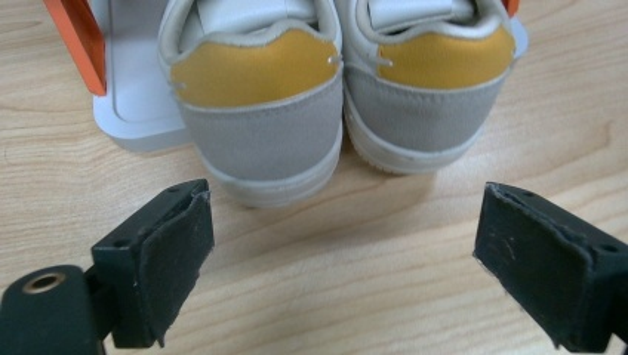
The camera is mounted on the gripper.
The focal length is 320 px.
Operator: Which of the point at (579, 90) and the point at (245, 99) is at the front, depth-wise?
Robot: the point at (245, 99)
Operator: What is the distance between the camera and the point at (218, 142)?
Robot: 10.2 centimeters
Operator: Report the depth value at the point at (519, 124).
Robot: 17.5 centimeters
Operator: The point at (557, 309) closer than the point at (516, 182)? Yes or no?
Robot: yes
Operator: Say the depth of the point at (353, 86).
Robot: 11.6 centimeters
